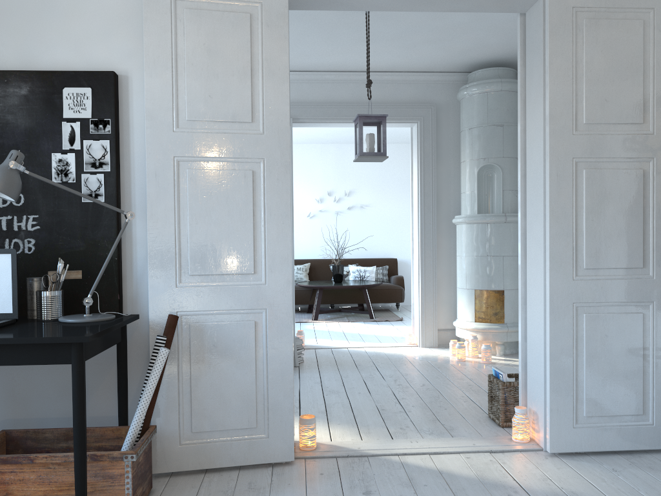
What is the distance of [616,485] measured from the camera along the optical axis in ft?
8.26

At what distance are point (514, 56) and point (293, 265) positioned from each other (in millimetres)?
2899

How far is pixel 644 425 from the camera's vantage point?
114 inches

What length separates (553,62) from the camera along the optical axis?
2.81 meters

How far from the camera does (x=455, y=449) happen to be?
2946 millimetres

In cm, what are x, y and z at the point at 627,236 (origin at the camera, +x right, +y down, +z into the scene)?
(148, -11, 285)

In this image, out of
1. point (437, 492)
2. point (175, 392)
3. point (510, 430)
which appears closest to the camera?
point (437, 492)

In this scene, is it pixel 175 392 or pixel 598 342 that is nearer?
pixel 175 392

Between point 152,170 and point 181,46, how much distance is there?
59 centimetres

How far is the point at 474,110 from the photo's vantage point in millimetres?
5482

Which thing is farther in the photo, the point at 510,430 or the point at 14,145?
the point at 510,430

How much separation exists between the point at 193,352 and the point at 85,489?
0.75m

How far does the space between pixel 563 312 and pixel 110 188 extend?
229cm

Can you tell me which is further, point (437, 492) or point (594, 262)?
point (594, 262)

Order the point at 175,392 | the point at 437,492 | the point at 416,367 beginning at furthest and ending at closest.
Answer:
1. the point at 416,367
2. the point at 175,392
3. the point at 437,492

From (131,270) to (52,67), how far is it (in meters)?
1.04

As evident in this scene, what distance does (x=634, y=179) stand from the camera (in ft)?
9.34

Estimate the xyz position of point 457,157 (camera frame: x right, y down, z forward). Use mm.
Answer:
(1325, -1052, 5948)

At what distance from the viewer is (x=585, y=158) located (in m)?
2.83

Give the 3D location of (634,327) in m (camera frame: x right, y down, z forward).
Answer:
(1.52, 0.34, 2.87)

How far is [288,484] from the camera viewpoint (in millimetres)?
2572

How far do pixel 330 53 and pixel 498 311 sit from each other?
9.33 ft

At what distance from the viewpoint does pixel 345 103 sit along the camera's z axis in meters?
5.81
